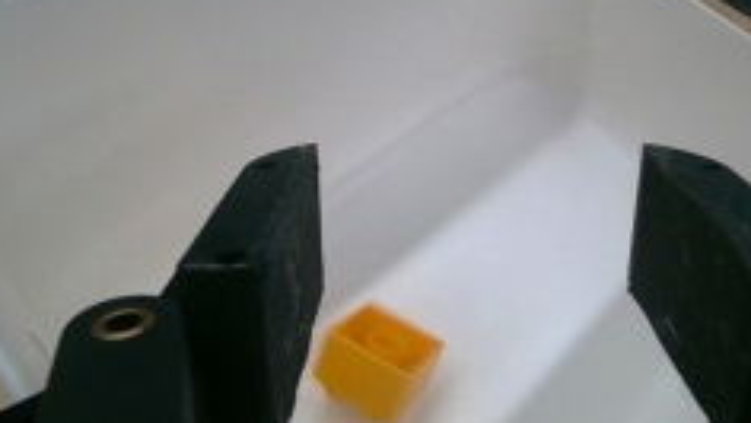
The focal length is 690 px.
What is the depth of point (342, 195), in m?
0.291
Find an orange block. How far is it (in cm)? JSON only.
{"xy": [377, 360], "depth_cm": 21.7}
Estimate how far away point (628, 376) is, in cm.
26.1
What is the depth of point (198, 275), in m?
0.071
